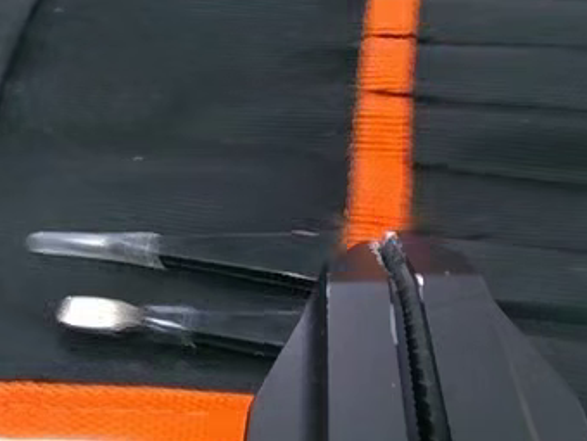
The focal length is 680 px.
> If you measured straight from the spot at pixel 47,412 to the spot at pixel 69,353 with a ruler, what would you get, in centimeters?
1 cm.
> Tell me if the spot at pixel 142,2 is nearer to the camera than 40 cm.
Yes.
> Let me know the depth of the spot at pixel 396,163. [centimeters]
14 cm.
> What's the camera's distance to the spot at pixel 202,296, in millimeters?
126 mm.
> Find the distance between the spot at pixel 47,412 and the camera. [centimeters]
12 cm.
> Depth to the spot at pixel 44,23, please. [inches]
7 in.
